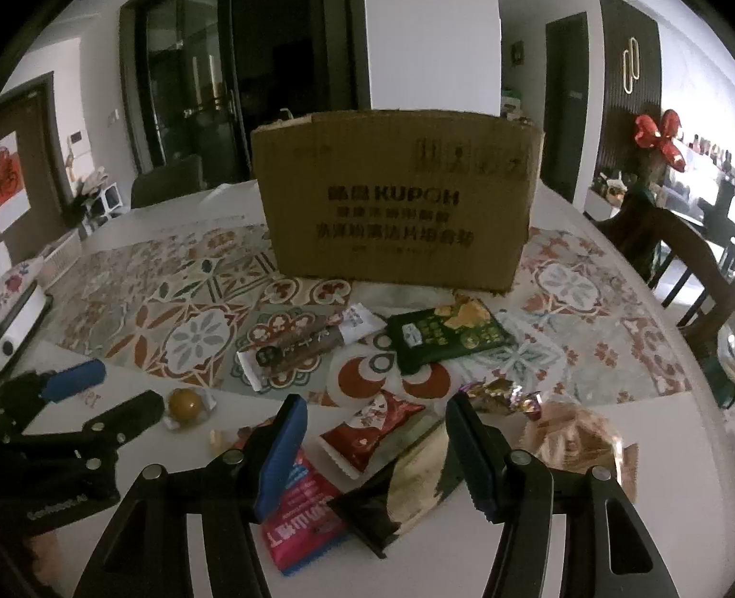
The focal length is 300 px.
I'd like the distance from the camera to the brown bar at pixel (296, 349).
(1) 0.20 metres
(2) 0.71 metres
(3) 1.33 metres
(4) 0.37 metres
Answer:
(1)
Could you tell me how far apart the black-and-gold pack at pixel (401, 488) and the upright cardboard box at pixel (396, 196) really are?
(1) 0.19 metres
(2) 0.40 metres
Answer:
(1)
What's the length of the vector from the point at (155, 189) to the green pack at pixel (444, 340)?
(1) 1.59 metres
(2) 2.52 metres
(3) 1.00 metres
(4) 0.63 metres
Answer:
(3)
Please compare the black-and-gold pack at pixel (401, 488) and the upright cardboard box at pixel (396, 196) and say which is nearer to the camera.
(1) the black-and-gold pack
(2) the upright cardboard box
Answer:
(1)
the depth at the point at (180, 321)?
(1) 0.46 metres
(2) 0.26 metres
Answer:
(2)
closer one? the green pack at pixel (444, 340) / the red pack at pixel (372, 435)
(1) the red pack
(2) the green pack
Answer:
(1)
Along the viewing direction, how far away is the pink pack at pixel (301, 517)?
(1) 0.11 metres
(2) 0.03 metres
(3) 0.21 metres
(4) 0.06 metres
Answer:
(1)
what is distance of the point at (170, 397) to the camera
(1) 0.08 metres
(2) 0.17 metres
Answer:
(2)
